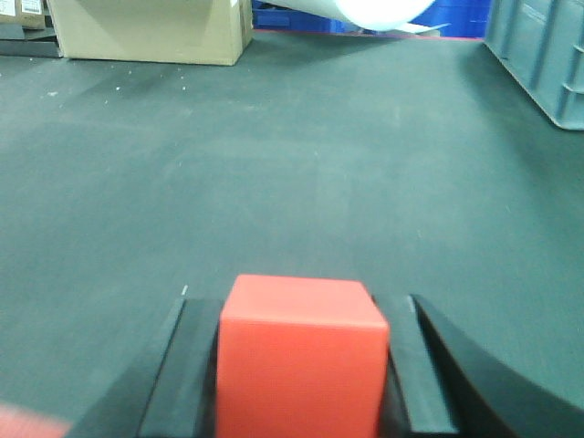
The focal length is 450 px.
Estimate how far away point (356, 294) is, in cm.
10.1
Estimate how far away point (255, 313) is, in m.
0.086
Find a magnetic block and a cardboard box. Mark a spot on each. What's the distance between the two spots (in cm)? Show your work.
Magnetic block: at (303, 359), depth ≈ 8.5 cm
Cardboard box: at (159, 31), depth ≈ 106.9 cm
Gap across the image ≈ 53.8 cm
Depth gap = 106.9 − 8.5 = 98.4 cm
Total distance = √(gap across the image² + depth gap²) = √(53.8² + 98.4²) = 112.1 cm
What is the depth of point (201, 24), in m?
1.050
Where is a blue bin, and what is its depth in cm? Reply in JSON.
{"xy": [465, 17], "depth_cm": 147.4}
